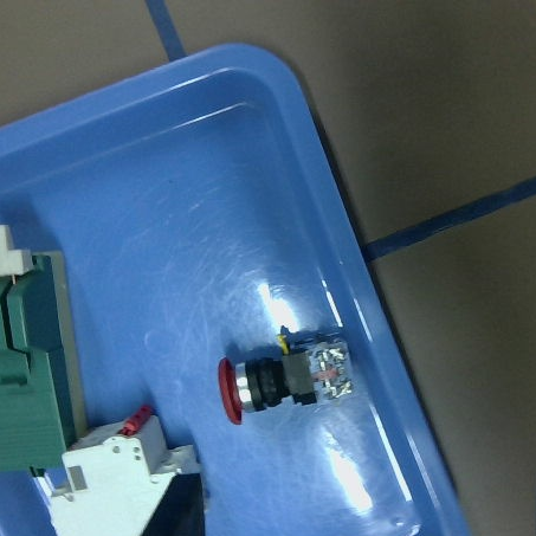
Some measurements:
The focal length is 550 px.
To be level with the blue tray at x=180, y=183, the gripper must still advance 14.6 centimeters.
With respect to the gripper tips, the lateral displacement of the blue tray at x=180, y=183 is 9.1 centimeters left.
